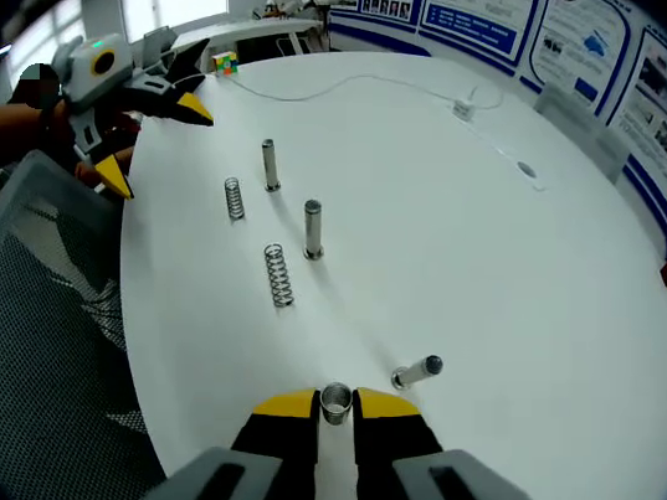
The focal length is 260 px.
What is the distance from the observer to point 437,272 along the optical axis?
0.221m

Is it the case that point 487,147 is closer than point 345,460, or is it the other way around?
point 345,460

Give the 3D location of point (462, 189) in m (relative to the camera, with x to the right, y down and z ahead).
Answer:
(0.160, -0.078, 0.293)

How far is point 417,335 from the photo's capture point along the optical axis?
0.614ft

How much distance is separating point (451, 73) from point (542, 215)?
0.683 m

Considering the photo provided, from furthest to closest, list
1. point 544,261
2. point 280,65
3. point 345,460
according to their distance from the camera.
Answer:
point 280,65 → point 544,261 → point 345,460

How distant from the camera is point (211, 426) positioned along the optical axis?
5.44 inches

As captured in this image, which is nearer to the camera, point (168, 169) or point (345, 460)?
point (345, 460)

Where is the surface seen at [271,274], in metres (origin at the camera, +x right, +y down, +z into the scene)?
(-0.051, 0.020, 0.210)

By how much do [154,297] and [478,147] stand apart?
0.489m

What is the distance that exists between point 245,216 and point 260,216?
0.050 feet

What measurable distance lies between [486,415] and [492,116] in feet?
2.034

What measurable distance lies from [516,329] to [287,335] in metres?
0.203

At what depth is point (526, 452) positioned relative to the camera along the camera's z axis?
0.404 feet

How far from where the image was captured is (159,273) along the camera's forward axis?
204 millimetres

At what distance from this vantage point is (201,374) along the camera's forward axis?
0.159 m

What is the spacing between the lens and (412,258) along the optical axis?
0.228 m

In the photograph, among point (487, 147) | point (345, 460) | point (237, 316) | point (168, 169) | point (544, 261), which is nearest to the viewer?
point (345, 460)

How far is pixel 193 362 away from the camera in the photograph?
16.3 centimetres

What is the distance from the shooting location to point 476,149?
0.361m

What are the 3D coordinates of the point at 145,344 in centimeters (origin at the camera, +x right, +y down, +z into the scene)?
(-15.6, 7.5, 16.6)

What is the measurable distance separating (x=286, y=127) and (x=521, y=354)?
0.399m

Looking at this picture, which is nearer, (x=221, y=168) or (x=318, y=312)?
(x=318, y=312)
